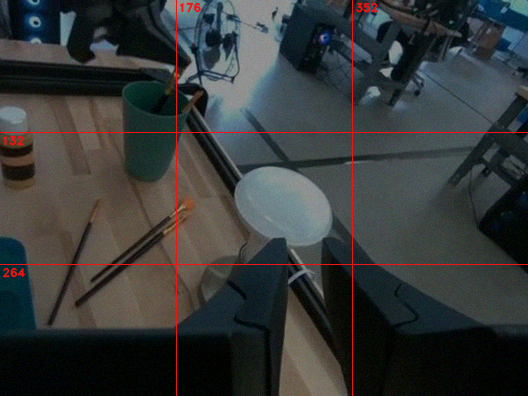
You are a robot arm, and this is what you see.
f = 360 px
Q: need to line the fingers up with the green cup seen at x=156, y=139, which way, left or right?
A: left
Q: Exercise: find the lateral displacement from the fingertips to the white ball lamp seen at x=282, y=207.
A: 0.007 meters left
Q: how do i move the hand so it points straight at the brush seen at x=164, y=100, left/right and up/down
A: 0.167 meters left / 0.004 meters up
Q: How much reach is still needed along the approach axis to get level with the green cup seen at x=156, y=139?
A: 0.367 meters
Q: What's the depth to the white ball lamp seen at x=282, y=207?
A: 0.316 meters
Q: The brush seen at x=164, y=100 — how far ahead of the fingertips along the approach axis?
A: 0.411 meters
